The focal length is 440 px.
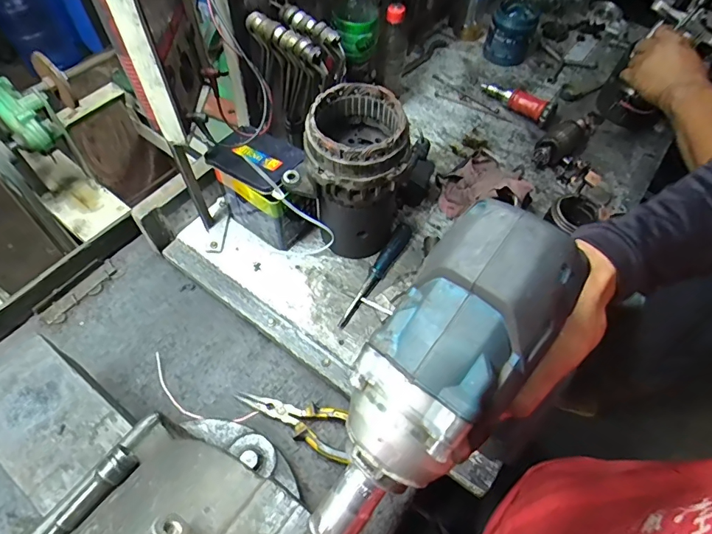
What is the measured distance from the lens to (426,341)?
174mm

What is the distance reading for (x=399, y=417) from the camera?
17.4 cm

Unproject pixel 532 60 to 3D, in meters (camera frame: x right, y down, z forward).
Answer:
(0.412, -0.483, 1.027)

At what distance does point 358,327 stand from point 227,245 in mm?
252

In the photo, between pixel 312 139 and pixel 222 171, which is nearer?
pixel 312 139

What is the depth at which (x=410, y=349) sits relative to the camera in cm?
17.6

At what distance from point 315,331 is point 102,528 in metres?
0.35

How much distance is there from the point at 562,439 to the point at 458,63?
1.24 metres

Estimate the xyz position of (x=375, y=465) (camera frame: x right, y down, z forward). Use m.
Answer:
(0.008, 0.081, 0.180)

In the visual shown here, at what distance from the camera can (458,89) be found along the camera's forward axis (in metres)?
0.94

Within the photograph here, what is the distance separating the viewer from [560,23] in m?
1.05

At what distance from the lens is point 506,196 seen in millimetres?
702

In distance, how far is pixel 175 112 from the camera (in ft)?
1.47

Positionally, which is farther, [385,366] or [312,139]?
[312,139]

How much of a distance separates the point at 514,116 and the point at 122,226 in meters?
0.76

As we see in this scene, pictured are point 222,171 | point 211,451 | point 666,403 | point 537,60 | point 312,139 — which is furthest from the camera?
point 666,403

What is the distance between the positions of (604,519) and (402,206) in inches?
20.07

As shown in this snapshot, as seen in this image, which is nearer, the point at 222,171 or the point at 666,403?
the point at 222,171

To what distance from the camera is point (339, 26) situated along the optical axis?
693mm

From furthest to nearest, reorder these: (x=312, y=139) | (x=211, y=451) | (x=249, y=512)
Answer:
(x=312, y=139) > (x=211, y=451) > (x=249, y=512)

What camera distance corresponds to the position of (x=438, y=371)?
170mm

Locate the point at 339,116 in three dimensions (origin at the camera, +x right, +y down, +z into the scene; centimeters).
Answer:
(-2.3, -20.5, 60.2)

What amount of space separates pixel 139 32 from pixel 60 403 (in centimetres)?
37.0
